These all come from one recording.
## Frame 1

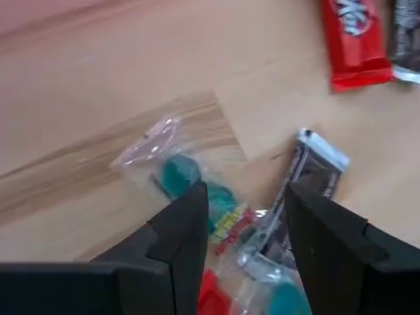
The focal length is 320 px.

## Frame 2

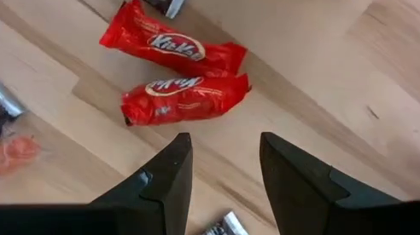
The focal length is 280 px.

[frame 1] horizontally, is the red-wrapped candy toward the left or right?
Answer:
Right
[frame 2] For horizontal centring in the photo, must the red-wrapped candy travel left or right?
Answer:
Right
